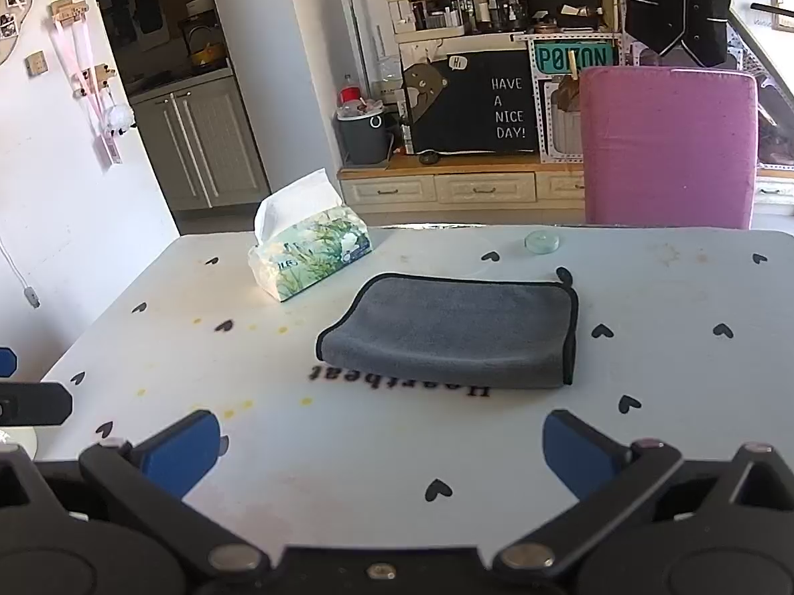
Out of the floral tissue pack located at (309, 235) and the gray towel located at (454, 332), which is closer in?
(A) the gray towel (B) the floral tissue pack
A
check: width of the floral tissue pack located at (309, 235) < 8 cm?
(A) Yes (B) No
B
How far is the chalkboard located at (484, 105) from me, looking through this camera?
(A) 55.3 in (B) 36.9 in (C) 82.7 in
C
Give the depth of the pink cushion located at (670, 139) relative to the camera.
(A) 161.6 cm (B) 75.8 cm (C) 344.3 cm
A
